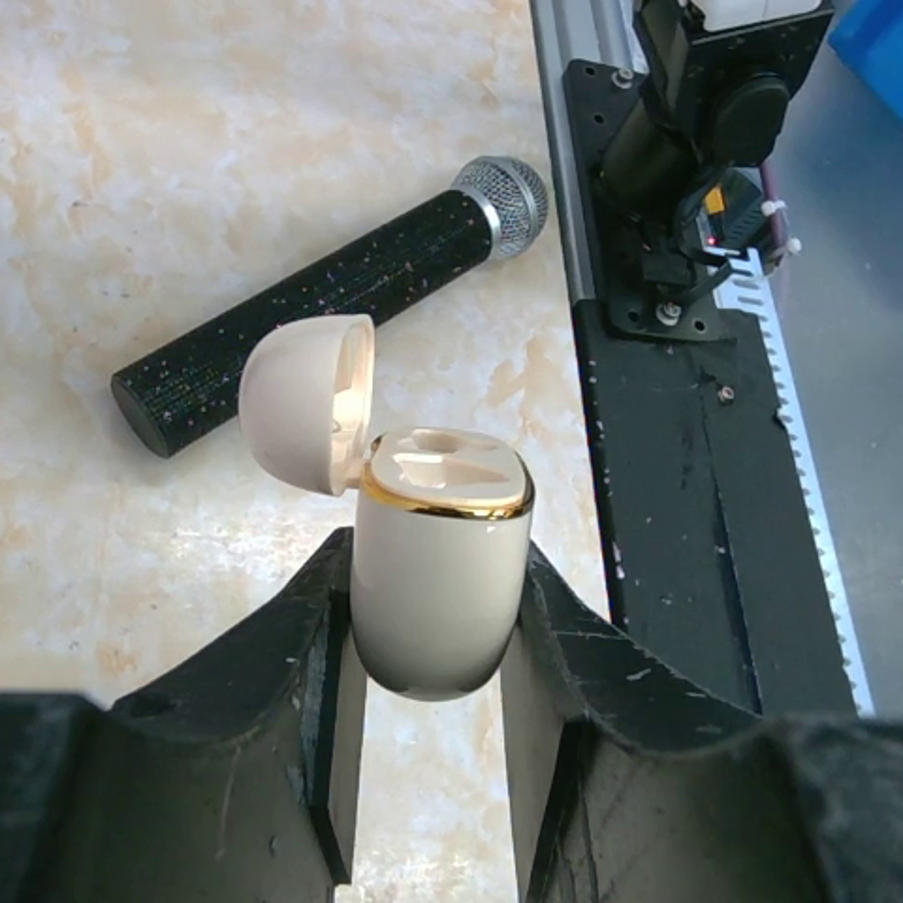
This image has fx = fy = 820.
how wide is the lid at (309, 365), more than 0.03 m? No.
Between the lid at (309, 365) and the cream charging case at (443, 480), how far is it? In meters, please. Leave out the unit. 0.032
